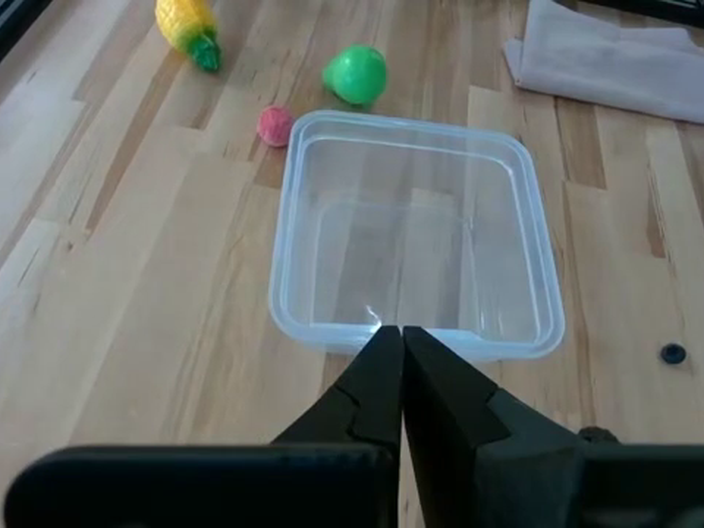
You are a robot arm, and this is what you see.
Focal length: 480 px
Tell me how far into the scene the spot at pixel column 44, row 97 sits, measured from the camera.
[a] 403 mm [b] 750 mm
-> [a] 403 mm
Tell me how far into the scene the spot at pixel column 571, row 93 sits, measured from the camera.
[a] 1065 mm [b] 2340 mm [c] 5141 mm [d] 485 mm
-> [d] 485 mm
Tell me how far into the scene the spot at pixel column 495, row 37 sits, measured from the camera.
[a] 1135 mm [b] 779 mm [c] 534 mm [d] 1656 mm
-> [c] 534 mm
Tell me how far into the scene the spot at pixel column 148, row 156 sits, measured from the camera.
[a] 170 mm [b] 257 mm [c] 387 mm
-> [c] 387 mm
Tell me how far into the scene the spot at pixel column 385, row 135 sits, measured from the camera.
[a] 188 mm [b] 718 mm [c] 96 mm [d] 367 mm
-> [d] 367 mm
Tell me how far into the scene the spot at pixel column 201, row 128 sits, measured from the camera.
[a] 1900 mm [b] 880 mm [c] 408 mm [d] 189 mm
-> [c] 408 mm
